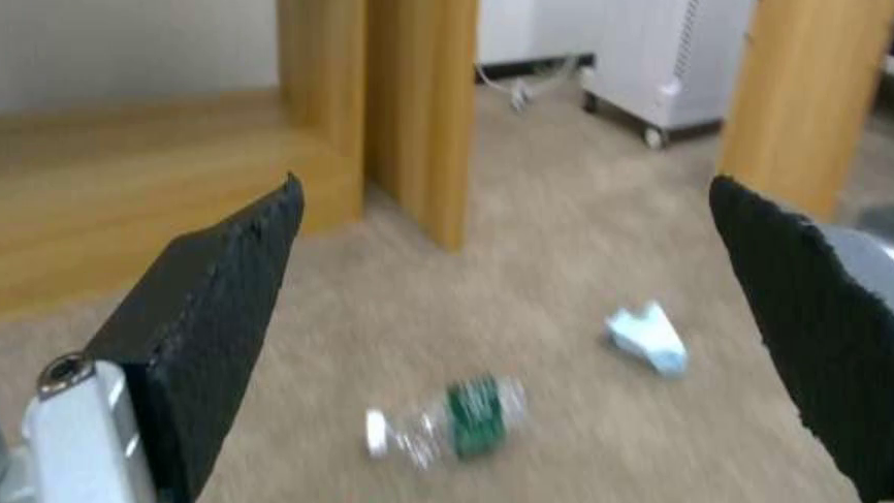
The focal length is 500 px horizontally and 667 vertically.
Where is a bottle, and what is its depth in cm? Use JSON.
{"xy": [466, 421], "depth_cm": 44.6}
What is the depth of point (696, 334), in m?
0.636
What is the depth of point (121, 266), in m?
0.591
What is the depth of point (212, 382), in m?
0.087
